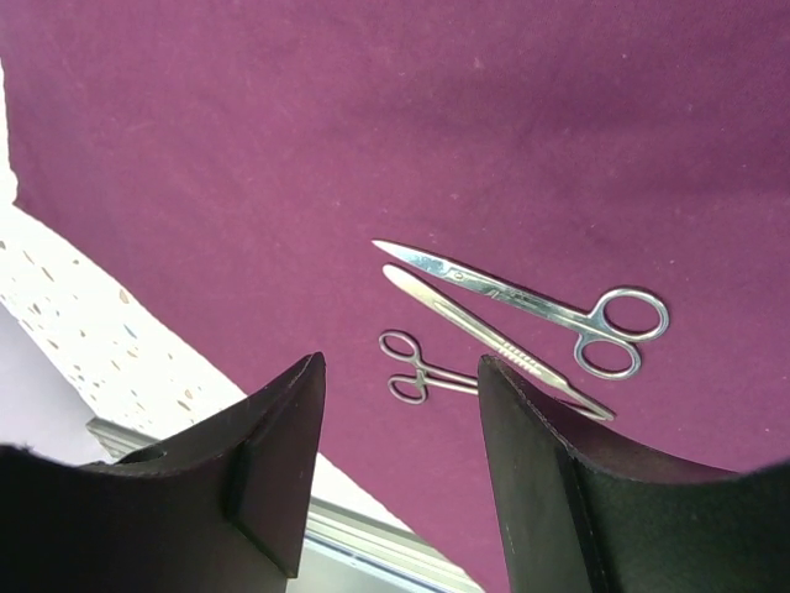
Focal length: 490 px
Measured at the fingertips, my distance to the slim metal handle at <493, 340> is 10.5 centimetres.
Measured against the claw, the cloth at <370, 124> lies left.
The approach depth from the fingertips to the cloth at <370, 124> is about 10.6 centimetres.
